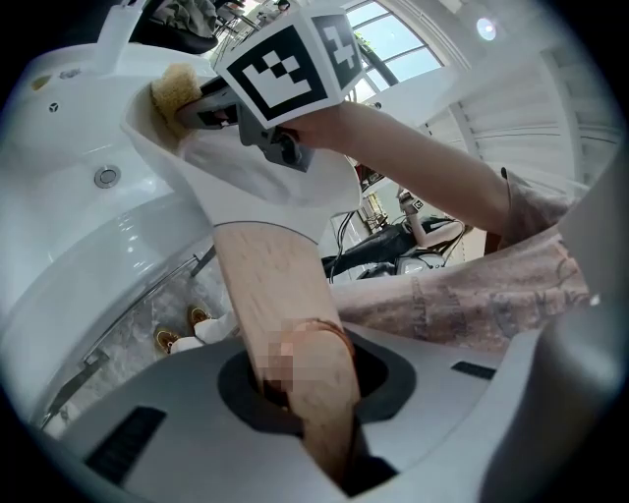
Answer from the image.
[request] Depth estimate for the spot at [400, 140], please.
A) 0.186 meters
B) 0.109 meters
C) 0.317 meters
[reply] B) 0.109 meters
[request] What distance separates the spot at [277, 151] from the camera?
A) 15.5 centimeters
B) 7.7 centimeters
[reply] A) 15.5 centimeters
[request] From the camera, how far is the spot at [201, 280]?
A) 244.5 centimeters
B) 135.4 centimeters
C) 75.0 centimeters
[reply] C) 75.0 centimeters
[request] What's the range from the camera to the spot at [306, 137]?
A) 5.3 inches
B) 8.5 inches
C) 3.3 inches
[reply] A) 5.3 inches
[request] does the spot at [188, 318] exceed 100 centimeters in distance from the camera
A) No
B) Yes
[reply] A) No
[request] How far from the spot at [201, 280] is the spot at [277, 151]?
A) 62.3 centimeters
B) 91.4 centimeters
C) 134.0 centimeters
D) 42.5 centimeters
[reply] B) 91.4 centimeters
